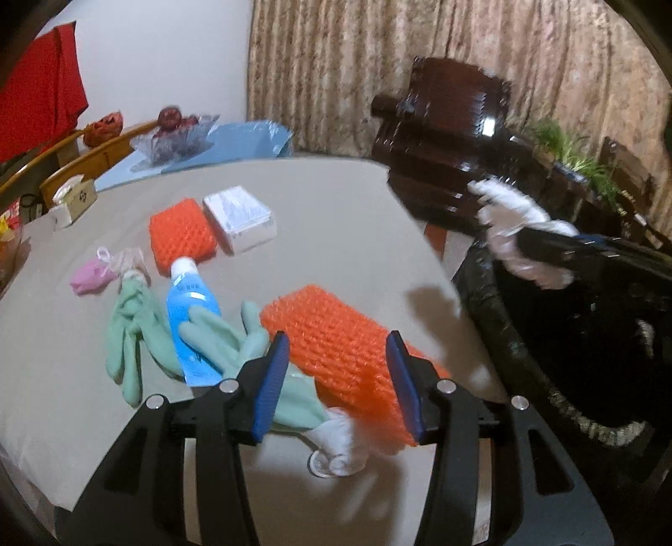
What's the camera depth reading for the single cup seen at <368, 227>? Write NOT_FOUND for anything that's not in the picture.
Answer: NOT_FOUND
So how far away from us is pixel <245, 232> in this picture?
Answer: 9.9 in
Depth-wise, which is further back, pixel <535, 138> or the grey counter seen at <336, 219>? Write NOT_FOUND for anything that's not in the picture.
Answer: pixel <535, 138>
Depth reading at pixel <448, 166>?
Answer: 42.7 in
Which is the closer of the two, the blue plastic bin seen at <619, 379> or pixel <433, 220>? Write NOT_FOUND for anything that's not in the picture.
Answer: NOT_FOUND
